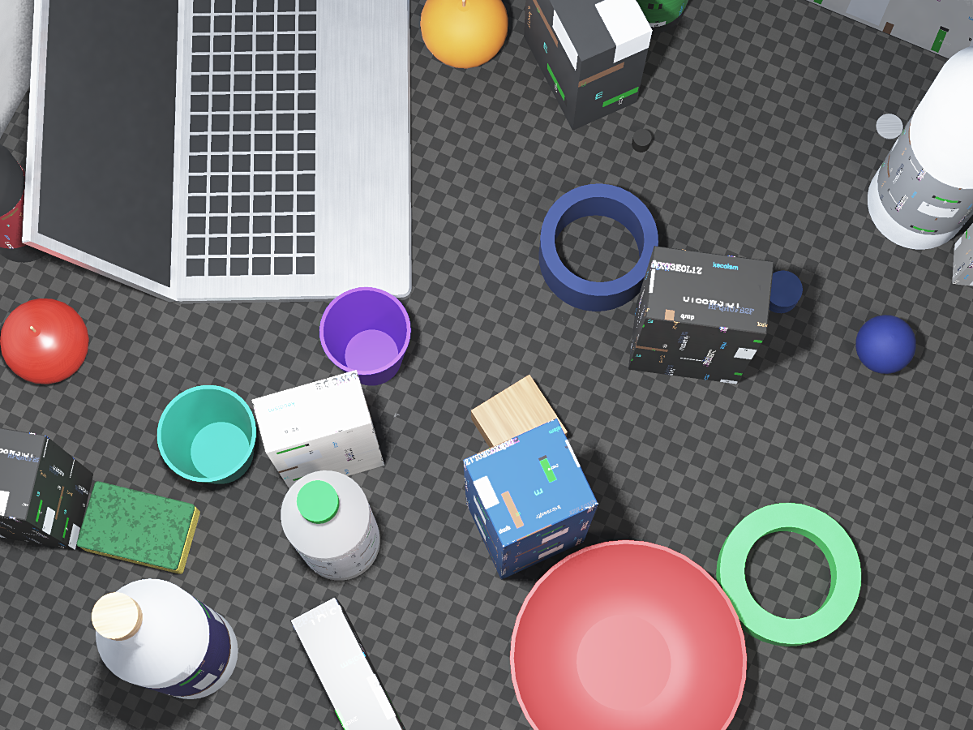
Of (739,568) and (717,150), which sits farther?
(717,150)

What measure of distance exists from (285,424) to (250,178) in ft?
1.008

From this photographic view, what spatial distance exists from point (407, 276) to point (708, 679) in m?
0.424

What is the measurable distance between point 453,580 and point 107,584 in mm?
288

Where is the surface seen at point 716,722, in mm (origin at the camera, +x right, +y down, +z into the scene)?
(183, 284, 1356)

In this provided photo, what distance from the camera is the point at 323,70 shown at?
1.520 metres

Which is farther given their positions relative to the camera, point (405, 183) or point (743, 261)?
point (405, 183)

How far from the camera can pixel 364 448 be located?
135.9cm

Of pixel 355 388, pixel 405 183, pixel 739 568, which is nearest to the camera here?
pixel 355 388

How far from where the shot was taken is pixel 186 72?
1520mm

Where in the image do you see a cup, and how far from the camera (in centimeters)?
(207, 435), 144.7 centimeters

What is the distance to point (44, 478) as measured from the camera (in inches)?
51.21

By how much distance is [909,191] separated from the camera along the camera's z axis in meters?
1.394

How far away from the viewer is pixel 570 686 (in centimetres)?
139.5

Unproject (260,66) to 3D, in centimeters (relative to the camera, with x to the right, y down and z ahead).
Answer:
(-20.1, -26.6, 152.0)

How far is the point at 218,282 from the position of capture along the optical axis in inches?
57.95

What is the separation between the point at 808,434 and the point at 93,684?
633 millimetres

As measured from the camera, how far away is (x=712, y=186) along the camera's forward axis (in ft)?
4.941
